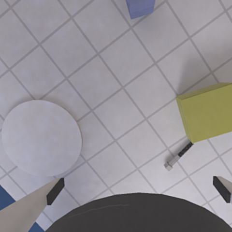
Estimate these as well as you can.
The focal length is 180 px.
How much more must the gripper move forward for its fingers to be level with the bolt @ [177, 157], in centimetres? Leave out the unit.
8.7
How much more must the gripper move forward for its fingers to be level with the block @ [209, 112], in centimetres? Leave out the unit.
6.5
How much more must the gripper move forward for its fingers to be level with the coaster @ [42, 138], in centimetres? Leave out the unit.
9.2
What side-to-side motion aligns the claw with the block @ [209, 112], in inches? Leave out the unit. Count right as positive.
2.8
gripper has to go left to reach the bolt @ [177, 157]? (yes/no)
No
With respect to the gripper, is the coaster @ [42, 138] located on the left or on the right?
left
